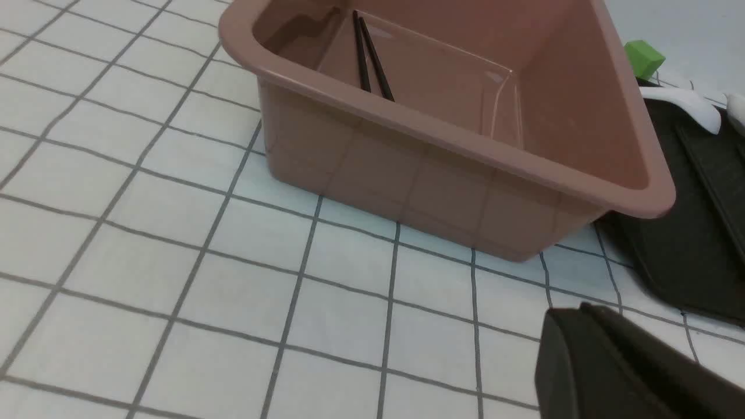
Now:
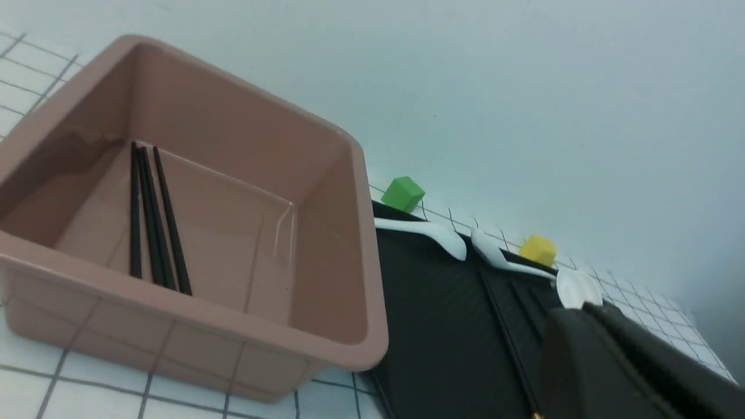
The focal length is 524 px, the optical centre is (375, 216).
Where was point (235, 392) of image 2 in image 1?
[480, 248]
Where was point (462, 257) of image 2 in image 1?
[715, 130]
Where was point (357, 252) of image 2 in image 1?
[616, 99]
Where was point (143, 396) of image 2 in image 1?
[394, 242]
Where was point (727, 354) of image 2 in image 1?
out of view
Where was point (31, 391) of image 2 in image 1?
[297, 229]
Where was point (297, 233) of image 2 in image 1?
[521, 100]
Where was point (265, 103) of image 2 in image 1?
out of view
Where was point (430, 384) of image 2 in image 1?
[695, 263]
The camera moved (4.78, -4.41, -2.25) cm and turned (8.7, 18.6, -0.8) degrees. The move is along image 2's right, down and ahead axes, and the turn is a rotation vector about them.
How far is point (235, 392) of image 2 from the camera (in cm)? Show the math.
In image 1: (480, 248)
Lens distortion: small
With the camera's turn undone = (480, 248) rotated by (-8.7, -18.6, 0.8) degrees = (307, 329)
Shift in x = 307 - 235 = 72 px
Pixels from centre = 307 - 375 = -68 px
Depth = (focal length × move right - pixels from centre × move ahead) / shift = (524 × 4.78 - (-68) × (-2.25)) / 72 = (2504.72 - 153) / 72 = 2351.72 / 72 = 32.7 cm
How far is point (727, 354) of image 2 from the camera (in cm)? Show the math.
In image 1: out of view, so can't triangulate
Estimated depth ≈ 100.7 cm
